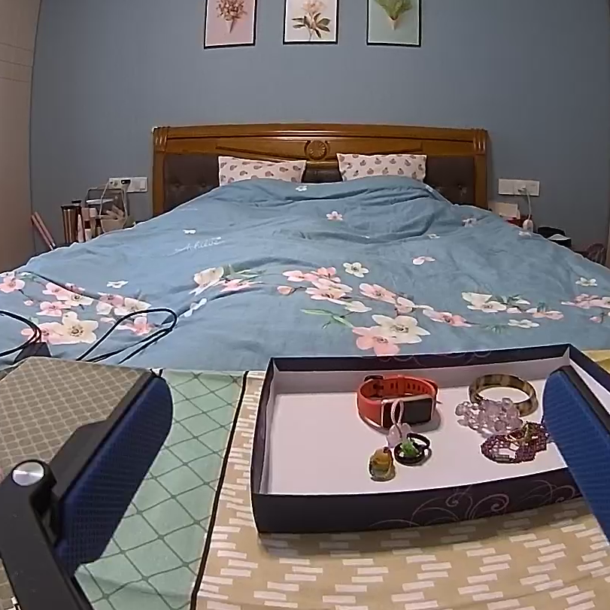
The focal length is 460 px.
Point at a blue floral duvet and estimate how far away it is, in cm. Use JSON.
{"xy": [262, 268], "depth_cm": 96.3}
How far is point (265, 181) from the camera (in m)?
2.165
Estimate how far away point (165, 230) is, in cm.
153.2
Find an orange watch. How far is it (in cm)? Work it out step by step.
Position in the image: (417, 400)
Edge pixels: (357, 402), (435, 402)
Apparent size = 435 - 357 = 78 px
Real size ≈ 6.2 cm
Distance = focal length · real size / apparent size = 460 · 6.2 / 78 = 36.6 cm
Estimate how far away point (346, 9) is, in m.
2.329
